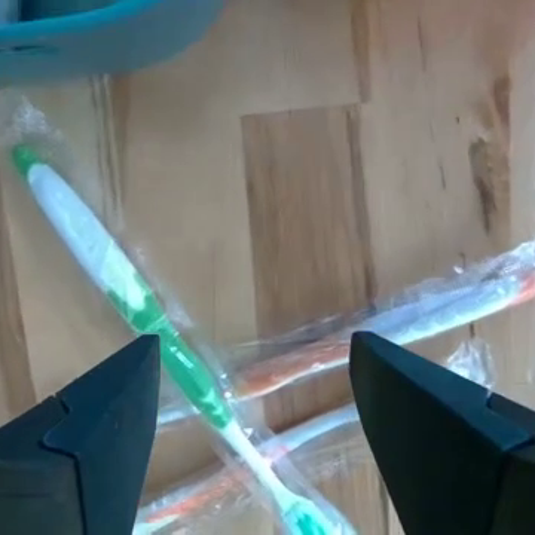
sensor-to-toothbrush at column 104, row 260 distance ... 16.3 cm
side shift to align with the teal bin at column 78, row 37 ... Left by 3.8 cm
fingertip-to-toothbrush at column 104, row 260 lateral offset ... Left by 4.9 cm
